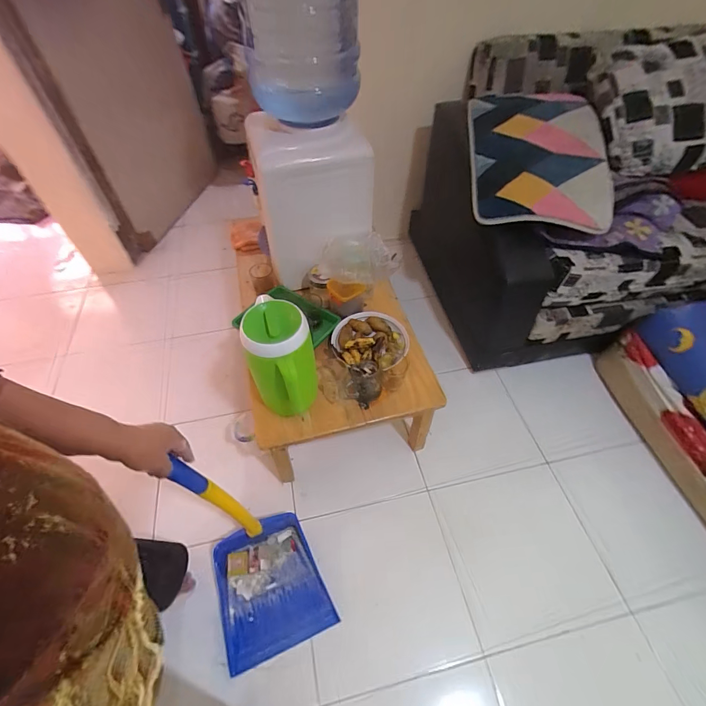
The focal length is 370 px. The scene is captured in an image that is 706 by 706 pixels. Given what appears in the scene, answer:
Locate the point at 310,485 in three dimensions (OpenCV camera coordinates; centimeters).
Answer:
(-12.8, 39.8, 110.9)

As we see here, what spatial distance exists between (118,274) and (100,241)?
0.141 meters

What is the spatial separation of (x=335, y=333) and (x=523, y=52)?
1.165 m

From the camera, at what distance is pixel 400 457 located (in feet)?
3.766

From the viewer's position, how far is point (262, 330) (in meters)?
0.747

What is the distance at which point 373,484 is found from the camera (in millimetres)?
1116

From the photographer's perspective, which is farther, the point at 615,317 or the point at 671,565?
the point at 615,317

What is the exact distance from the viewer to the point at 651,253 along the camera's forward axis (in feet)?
3.393

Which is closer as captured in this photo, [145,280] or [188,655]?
[188,655]

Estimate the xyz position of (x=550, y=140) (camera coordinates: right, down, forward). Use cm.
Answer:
(57.0, -61.1, 106.2)

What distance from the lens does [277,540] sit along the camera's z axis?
1004 millimetres

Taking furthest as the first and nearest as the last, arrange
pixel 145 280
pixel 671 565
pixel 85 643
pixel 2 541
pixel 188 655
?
pixel 145 280
pixel 671 565
pixel 188 655
pixel 85 643
pixel 2 541

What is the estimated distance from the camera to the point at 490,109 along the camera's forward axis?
114.6 cm

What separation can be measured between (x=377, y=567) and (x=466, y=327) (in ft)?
2.653

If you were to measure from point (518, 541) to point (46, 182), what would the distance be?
1.982m

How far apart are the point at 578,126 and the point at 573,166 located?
5.88 inches

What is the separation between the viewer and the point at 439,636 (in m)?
0.899

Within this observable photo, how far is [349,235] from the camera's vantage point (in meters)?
1.040

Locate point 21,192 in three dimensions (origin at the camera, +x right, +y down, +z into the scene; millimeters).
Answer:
(-1554, -754, 1729)

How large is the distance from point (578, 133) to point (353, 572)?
1.390 meters

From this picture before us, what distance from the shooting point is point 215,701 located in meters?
0.808

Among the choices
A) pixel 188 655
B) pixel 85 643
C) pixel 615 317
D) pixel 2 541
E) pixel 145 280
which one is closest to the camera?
pixel 2 541

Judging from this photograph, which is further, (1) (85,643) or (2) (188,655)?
(2) (188,655)
